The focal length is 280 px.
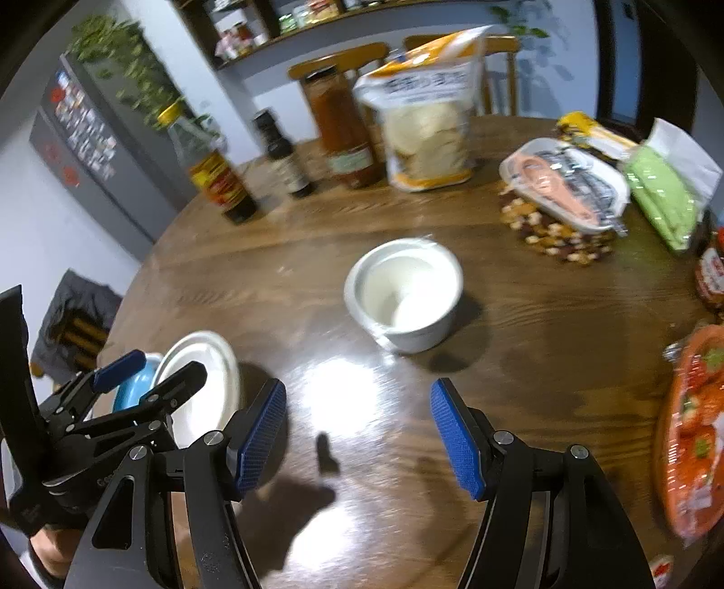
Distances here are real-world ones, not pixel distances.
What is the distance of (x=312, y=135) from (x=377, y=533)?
1.618m

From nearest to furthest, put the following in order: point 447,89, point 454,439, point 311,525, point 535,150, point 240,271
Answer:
1. point 454,439
2. point 311,525
3. point 447,89
4. point 535,150
5. point 240,271

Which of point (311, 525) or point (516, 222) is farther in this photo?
point (516, 222)

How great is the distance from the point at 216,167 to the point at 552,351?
492 millimetres

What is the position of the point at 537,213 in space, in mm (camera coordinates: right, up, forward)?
(192, 103, 243)

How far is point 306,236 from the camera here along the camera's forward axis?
14.49 inches

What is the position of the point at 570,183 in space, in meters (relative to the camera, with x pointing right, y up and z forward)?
(0.237, 0.141, 0.222)

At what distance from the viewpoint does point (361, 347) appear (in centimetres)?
26.0

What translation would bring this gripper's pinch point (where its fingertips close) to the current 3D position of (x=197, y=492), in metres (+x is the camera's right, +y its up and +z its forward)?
(-0.043, -0.011, -0.077)

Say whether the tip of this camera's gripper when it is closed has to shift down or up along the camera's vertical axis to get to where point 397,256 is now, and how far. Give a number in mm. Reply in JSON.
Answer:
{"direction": "up", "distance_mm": 82}

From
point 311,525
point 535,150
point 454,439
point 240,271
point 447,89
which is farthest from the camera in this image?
point 240,271

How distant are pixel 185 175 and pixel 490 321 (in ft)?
4.845

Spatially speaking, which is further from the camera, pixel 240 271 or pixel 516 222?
pixel 240 271

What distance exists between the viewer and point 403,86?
0.788ft

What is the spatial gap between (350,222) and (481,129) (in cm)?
32.3

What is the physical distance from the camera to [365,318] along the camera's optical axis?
0.660 feet

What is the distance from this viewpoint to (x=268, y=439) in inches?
3.68

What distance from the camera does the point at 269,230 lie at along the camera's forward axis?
405 mm

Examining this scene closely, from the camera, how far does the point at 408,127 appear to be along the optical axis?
26.8 cm

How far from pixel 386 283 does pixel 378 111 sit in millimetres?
210

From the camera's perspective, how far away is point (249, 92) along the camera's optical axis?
105.2 centimetres

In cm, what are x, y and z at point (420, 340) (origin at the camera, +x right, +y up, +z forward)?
(4.7, -2.4, 21.1)

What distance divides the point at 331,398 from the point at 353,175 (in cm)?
29.5

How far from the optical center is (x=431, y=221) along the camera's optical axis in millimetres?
315

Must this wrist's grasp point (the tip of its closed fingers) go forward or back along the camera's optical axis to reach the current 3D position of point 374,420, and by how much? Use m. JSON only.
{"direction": "forward", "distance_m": 0.094}

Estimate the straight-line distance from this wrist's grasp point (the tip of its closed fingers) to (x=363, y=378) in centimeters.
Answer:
11.8
